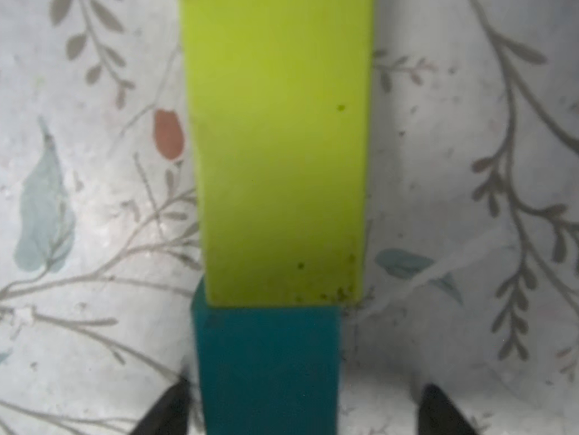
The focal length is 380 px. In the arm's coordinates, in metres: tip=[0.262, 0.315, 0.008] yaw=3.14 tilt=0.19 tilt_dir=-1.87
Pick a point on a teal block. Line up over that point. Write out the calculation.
Teal block: at (269, 415)
Spot straight below the gripper: (308, 405)
Offset right in the image ~ -0.009 m
Offset up in the image ~ 0.011 m (measured in the arm's xy plane; from this camera angle, the point appears below the landing spot)
Image right, in the arm's axes = (cos(yaw), sin(yaw)) = (cos(3.14), sin(3.14)) = (-1.000, 0.002)
Image up, in the arm's axes = (-sin(yaw), cos(yaw)) = (-0.002, -1.000)
Move = offset right * image right + offset up * image up = -0.009 * (-1.000, 0.002) + 0.011 * (-0.002, -1.000) = (0.009, -0.011) m
New position = tip + move = (0.262, 0.315) + (0.009, -0.011) = (0.271, 0.304) m
Distance to move = sqrt(0.009**2 + (-0.011)**2) = 0.014 m
Lined up before the move (within 0.02 m)? 0.014 < 0.02, so yes
